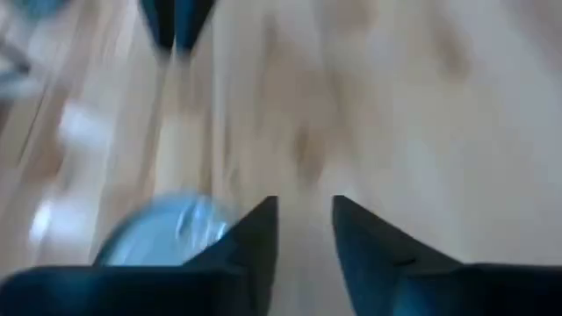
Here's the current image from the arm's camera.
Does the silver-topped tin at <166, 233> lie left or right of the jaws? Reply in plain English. Left, no doubt.
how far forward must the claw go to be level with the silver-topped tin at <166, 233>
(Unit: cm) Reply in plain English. 2.5 cm more.
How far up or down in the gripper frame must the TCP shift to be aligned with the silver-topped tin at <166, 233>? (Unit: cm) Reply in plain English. You need 2.8 cm down.
